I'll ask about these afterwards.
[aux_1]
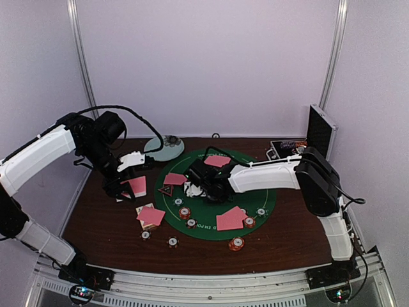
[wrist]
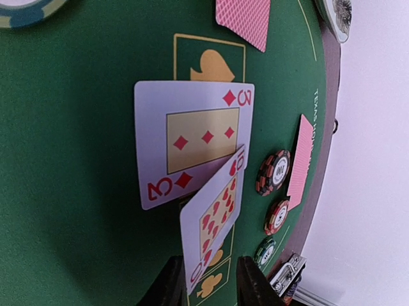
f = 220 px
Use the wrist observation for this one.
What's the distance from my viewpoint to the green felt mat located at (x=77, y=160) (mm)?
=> It's 75 mm away.
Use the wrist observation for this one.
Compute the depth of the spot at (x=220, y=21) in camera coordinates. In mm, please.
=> Maybe 95 mm.
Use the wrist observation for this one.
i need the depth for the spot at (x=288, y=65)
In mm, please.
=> Approximately 172 mm.
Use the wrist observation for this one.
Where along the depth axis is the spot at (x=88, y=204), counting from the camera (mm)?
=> About 82 mm.
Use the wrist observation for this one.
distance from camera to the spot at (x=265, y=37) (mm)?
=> 139 mm.
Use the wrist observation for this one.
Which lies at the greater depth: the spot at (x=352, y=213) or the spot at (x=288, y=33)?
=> The spot at (x=352, y=213) lies farther out.
